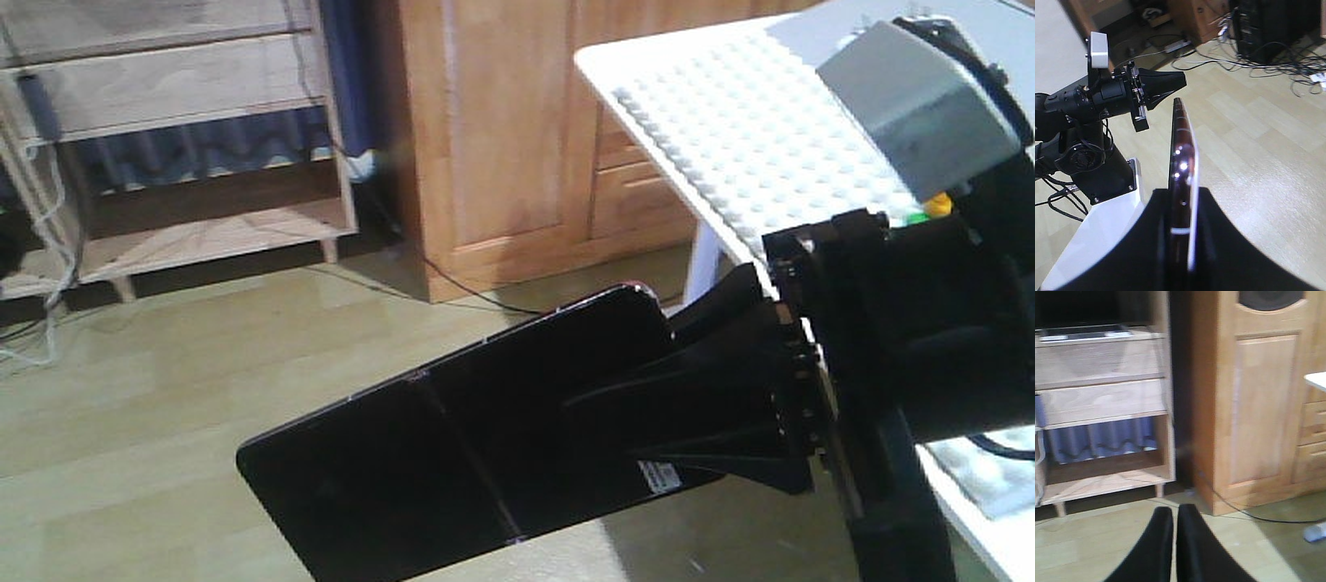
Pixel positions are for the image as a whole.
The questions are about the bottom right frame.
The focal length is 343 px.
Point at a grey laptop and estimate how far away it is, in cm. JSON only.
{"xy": [1078, 335], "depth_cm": 122.0}
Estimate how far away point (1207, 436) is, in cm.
140.3
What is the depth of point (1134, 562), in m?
0.081
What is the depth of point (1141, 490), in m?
1.709
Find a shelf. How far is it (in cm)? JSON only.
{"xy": [1092, 401], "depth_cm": 131.4}
